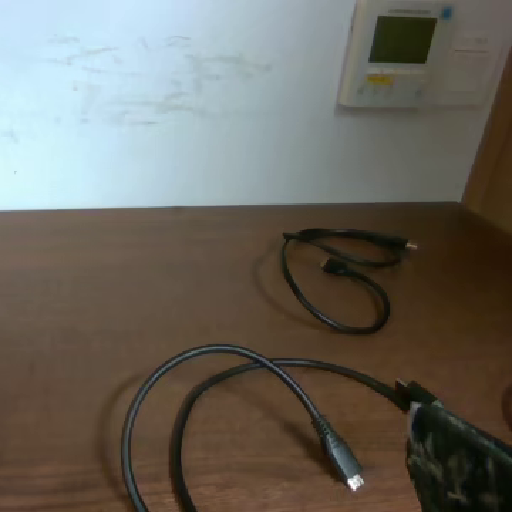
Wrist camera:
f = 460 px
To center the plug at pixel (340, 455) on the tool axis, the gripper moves 9cm to the right and 16cm down.
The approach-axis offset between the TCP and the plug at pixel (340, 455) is 14cm.
